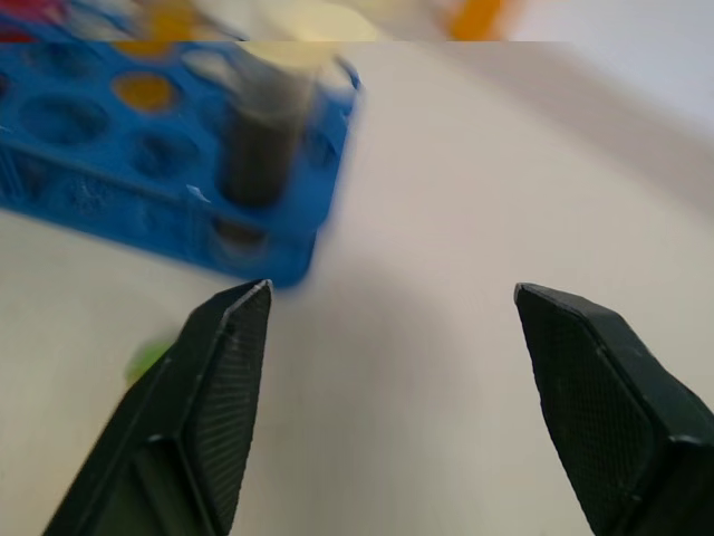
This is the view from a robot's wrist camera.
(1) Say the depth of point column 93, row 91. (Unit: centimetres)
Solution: 18.6 centimetres
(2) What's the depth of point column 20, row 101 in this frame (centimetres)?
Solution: 17.1 centimetres
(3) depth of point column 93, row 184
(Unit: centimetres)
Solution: 17.2 centimetres
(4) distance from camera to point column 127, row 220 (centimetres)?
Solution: 18.3 centimetres
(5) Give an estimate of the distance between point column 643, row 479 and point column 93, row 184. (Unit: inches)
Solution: 7.5 inches
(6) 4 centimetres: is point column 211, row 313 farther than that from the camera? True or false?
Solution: true
